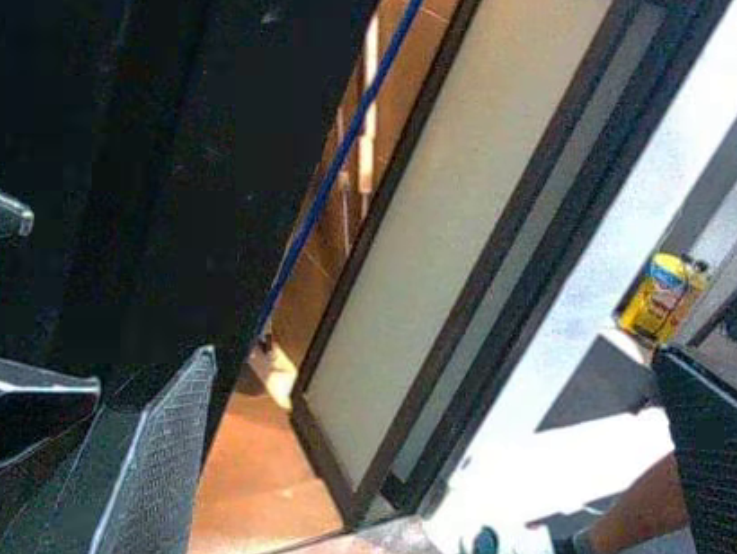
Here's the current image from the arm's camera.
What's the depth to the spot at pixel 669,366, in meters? 0.103 m
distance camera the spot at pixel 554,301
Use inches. 45.2 in
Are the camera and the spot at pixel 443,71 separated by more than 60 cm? yes
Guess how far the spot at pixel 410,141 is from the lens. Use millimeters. 1194 mm
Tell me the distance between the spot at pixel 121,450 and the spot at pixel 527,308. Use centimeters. 108.3 cm
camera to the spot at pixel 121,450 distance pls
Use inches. 3.1 in
